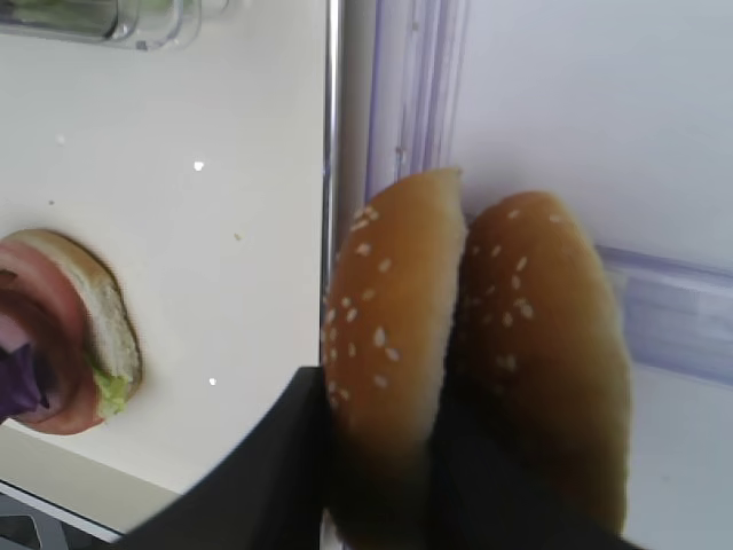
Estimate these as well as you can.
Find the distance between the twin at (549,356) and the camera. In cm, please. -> about 9.7 centimeters
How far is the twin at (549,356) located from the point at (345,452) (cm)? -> about 3.8 centimeters
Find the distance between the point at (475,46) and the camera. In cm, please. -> about 15.2 centimeters
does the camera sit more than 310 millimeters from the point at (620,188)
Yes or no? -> no
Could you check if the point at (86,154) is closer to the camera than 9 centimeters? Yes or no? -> no
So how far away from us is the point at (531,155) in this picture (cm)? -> about 15.7 centimeters
